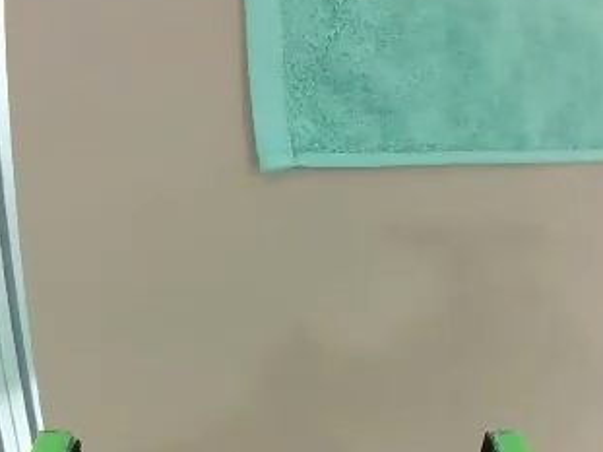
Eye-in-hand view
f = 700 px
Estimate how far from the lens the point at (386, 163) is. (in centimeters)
36.5

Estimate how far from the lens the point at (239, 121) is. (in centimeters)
34.8

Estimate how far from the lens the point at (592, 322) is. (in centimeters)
40.7

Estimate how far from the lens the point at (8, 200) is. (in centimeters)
46.7

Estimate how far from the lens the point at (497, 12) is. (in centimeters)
36.1

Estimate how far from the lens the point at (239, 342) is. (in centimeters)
36.7

